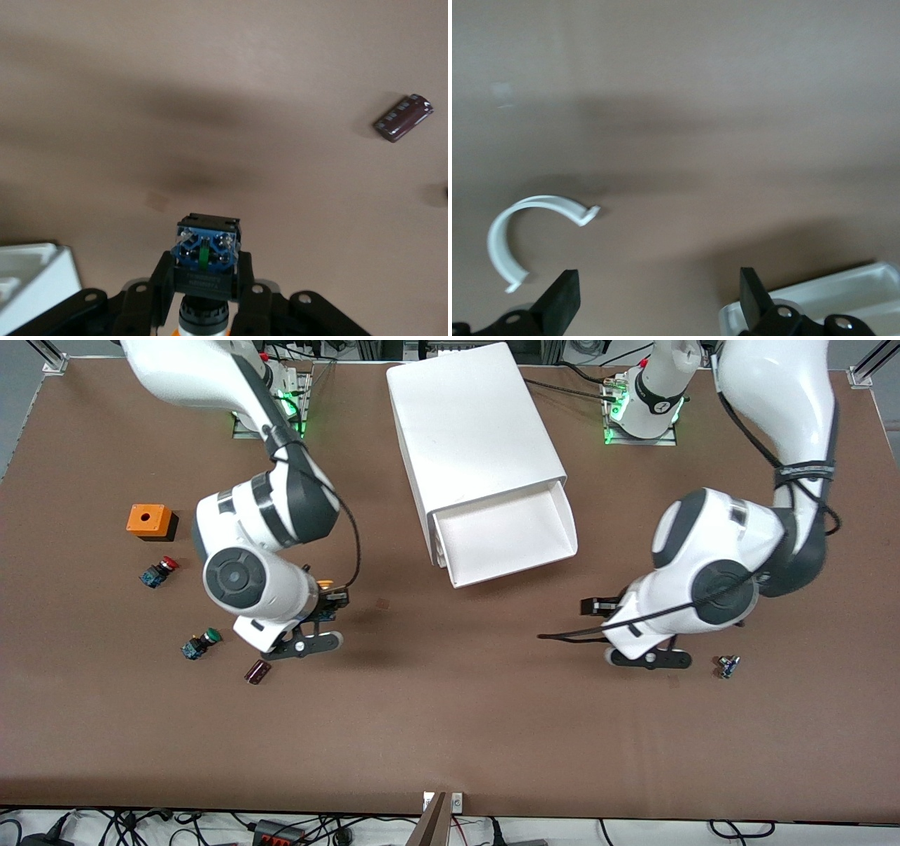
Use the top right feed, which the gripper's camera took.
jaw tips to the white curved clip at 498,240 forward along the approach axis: 228 millimeters
